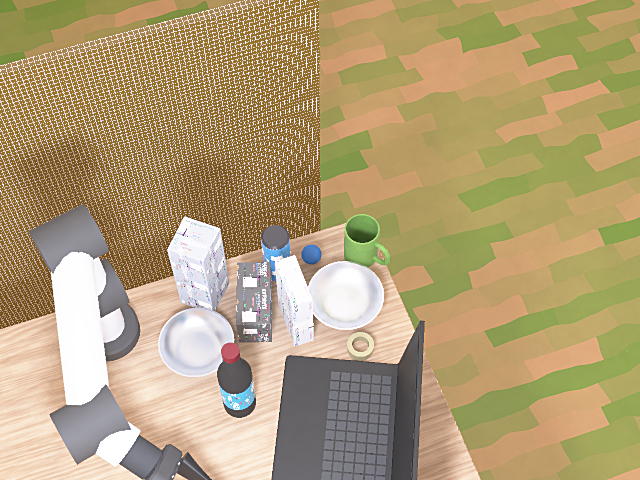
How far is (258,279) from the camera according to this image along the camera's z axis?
6.479ft

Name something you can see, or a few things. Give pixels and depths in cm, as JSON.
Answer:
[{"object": "box", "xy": [294, 300], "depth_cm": 184.9}]

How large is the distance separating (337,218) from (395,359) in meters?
1.04

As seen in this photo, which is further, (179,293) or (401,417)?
(179,293)

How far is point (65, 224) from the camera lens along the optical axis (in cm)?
171.0

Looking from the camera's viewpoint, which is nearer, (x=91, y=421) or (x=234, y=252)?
(x=91, y=421)

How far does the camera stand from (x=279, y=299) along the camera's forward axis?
6.549ft

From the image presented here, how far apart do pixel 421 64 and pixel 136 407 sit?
5.572 feet

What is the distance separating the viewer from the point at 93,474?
6.138 ft

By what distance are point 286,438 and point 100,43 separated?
0.79 meters

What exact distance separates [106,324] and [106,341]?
0.07m

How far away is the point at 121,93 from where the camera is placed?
6.682ft

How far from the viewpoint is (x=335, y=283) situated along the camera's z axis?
2.05 meters

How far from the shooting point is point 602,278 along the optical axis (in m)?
2.88

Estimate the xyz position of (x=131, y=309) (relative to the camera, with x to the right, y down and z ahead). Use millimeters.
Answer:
(-356, 131, 1995)

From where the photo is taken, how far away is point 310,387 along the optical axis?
1.94m

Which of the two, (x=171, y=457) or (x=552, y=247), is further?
(x=552, y=247)

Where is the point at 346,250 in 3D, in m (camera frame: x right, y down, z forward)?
(0.051, 0.020, 2.047)
